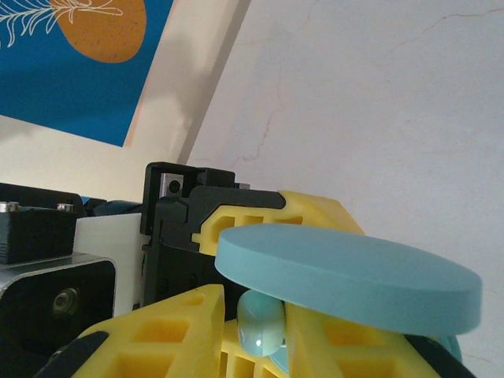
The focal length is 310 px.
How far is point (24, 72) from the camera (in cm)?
50.7
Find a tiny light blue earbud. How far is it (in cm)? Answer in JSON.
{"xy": [261, 313], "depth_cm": 8.7}
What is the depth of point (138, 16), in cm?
57.7
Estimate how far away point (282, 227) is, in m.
0.086
